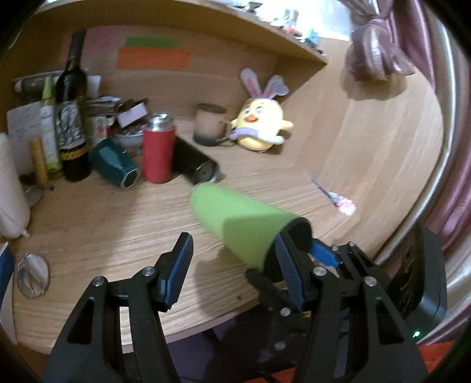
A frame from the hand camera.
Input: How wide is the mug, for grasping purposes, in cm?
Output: 10.3 centimetres.
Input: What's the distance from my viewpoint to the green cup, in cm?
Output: 17.9 centimetres.
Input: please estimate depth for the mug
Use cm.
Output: 49.6 centimetres.
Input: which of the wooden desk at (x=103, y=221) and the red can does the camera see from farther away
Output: The red can.
